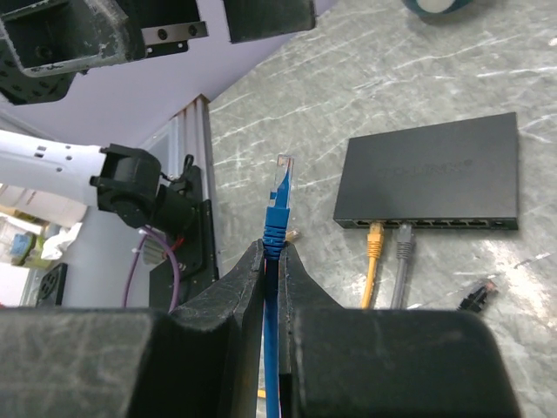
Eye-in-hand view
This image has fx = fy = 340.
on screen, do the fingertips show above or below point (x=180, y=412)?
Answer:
Above
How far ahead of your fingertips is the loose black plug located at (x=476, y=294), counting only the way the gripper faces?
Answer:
Roughly 36 millimetres
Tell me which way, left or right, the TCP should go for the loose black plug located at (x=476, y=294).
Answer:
Right
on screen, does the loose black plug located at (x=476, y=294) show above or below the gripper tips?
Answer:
Below
